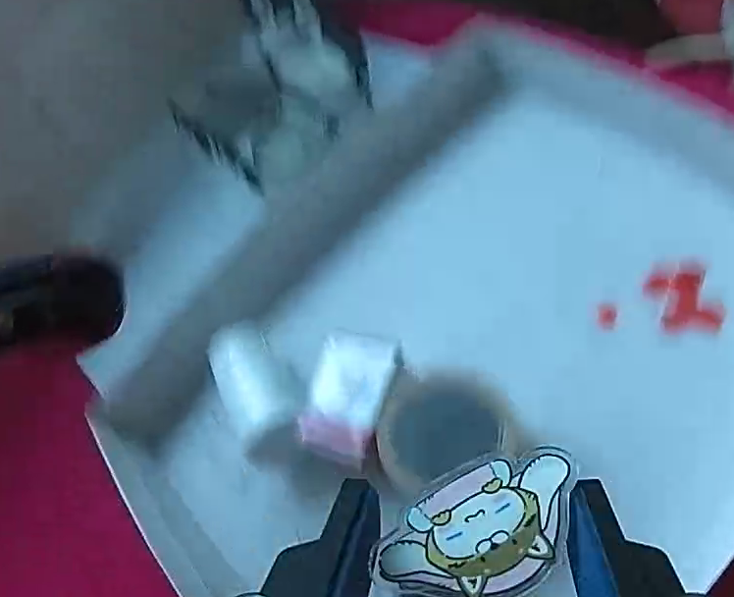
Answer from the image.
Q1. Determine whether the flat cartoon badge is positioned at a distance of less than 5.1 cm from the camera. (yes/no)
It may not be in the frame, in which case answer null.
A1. No

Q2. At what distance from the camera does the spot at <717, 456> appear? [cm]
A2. 20.4 cm

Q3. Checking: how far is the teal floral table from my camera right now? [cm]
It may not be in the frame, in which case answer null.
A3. null

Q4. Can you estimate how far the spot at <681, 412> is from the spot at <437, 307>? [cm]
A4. 12.3 cm

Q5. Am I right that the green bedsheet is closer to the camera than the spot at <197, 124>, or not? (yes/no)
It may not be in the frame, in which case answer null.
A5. null

